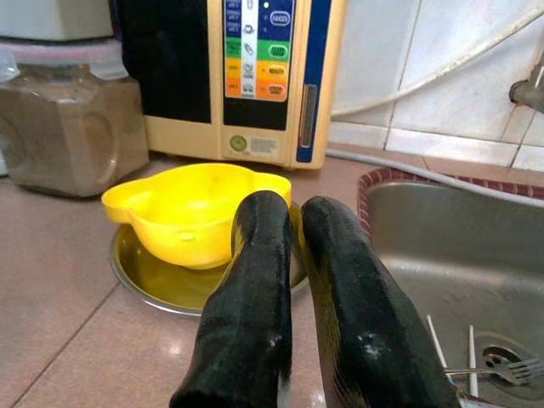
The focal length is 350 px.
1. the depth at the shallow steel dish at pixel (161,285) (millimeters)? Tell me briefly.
In camera coordinates, the shallow steel dish at pixel (161,285) has a depth of 237 millimeters.
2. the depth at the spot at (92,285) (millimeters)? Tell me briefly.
In camera coordinates, the spot at (92,285) has a depth of 249 millimeters.
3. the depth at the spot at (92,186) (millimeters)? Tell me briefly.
In camera coordinates, the spot at (92,186) has a depth of 330 millimeters.
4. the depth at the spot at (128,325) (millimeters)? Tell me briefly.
In camera coordinates, the spot at (128,325) has a depth of 222 millimeters.
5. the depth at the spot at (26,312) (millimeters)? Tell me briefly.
In camera coordinates, the spot at (26,312) has a depth of 226 millimeters.
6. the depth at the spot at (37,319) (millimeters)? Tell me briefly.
In camera coordinates, the spot at (37,319) has a depth of 222 millimeters.
